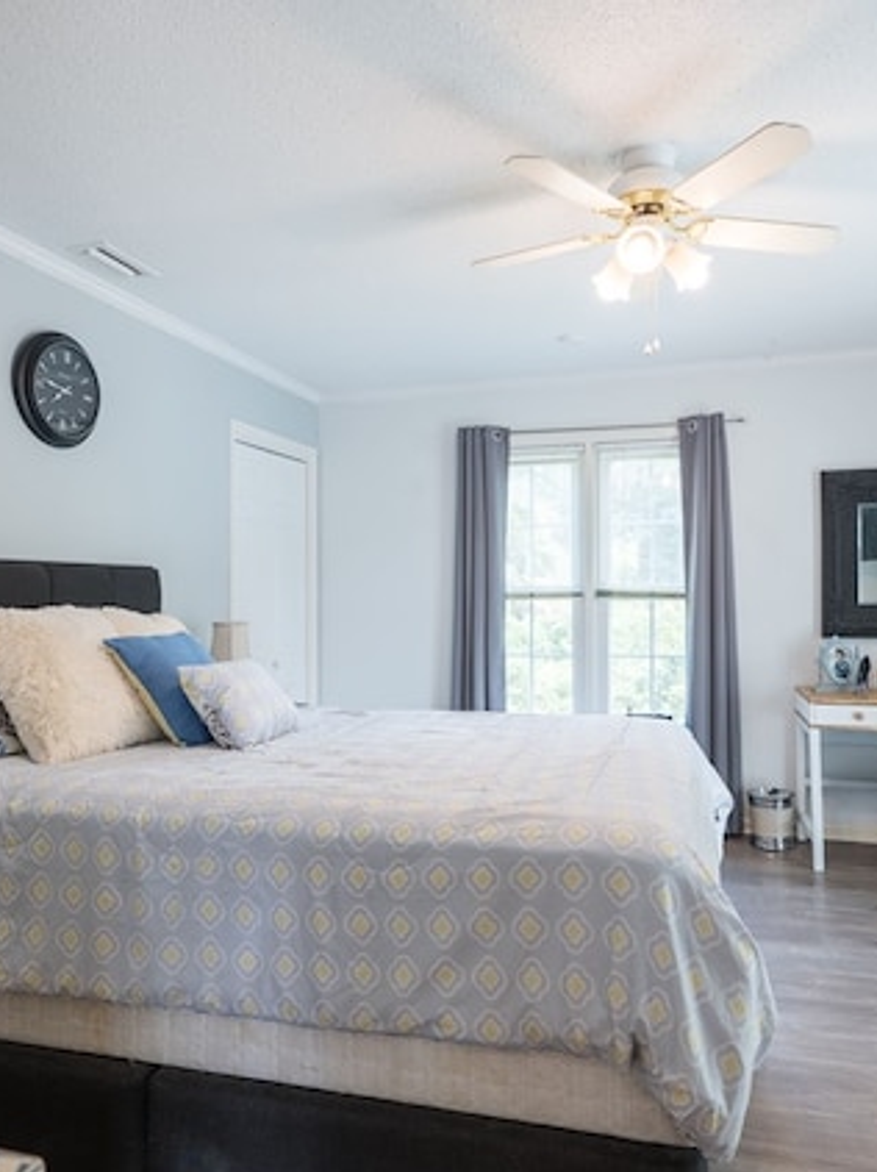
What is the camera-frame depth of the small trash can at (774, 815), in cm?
421.9
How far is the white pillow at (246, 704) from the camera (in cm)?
244.1
